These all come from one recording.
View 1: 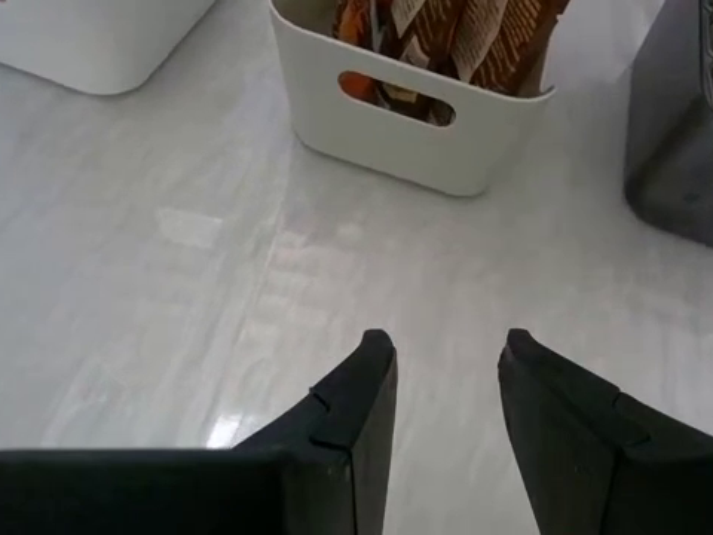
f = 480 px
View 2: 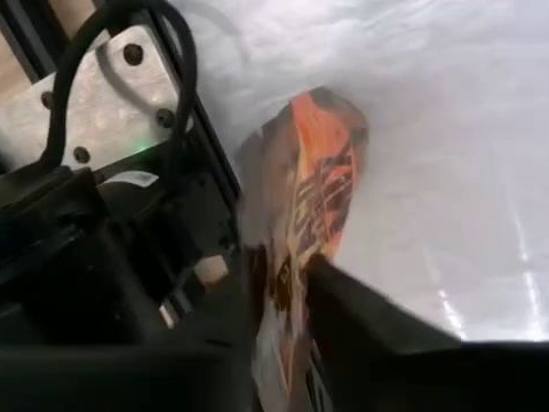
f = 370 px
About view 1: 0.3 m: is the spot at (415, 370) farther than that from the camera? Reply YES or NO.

NO

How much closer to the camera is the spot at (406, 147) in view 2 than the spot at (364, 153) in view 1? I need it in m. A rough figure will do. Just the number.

0.09

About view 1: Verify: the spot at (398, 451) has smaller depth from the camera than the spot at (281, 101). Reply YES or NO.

YES

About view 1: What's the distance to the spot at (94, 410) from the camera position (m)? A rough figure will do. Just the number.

0.21

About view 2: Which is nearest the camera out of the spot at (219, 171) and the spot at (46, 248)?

spot at (46, 248)

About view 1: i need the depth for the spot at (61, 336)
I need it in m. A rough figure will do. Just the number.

0.23

